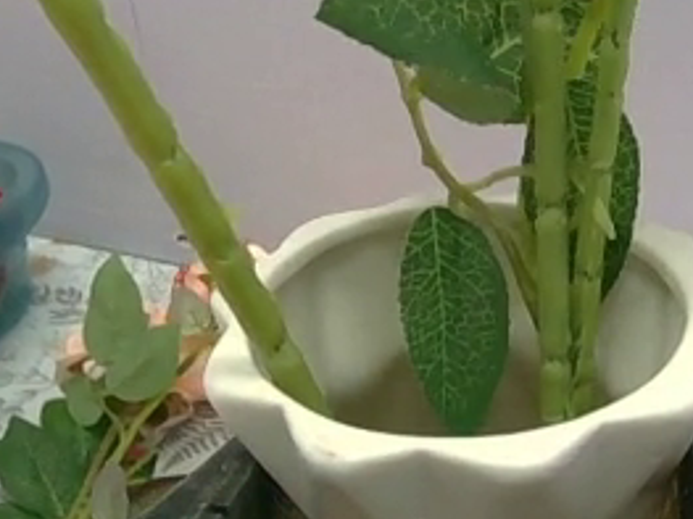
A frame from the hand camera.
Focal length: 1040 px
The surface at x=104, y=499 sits 45.0 cm from the camera.
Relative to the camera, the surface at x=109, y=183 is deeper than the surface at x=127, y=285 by 19.3 cm.
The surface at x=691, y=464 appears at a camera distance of 12.6 cm.
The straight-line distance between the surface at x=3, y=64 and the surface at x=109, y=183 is 9.9 cm.
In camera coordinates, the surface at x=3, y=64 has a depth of 70.6 cm.
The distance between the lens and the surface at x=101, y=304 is 51.7 cm.
